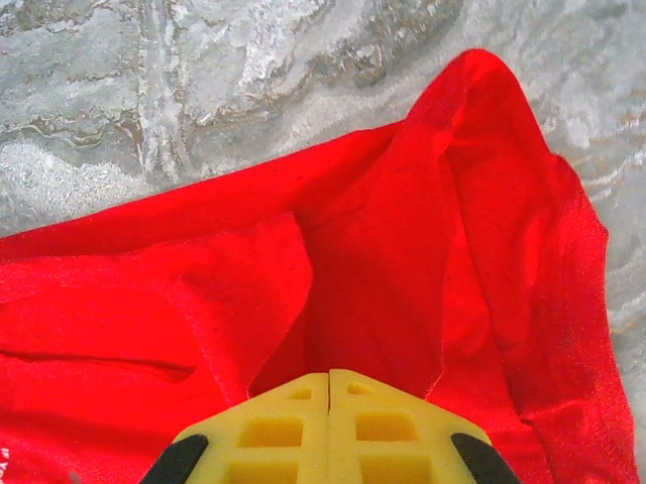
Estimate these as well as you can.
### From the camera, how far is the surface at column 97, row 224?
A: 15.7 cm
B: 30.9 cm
B: 30.9 cm

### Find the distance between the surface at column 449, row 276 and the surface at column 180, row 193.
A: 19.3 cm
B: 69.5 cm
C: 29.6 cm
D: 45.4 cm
A: 19.3 cm

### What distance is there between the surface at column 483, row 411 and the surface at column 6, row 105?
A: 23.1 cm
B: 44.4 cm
B: 44.4 cm

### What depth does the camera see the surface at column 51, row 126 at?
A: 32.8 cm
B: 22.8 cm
A: 32.8 cm

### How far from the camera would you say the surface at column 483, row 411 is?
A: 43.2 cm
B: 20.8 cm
B: 20.8 cm

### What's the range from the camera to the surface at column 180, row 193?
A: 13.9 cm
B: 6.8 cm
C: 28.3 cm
C: 28.3 cm

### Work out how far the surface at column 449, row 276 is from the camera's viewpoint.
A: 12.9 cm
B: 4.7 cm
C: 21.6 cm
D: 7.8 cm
C: 21.6 cm

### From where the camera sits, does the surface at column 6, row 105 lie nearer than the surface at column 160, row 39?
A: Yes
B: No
B: No

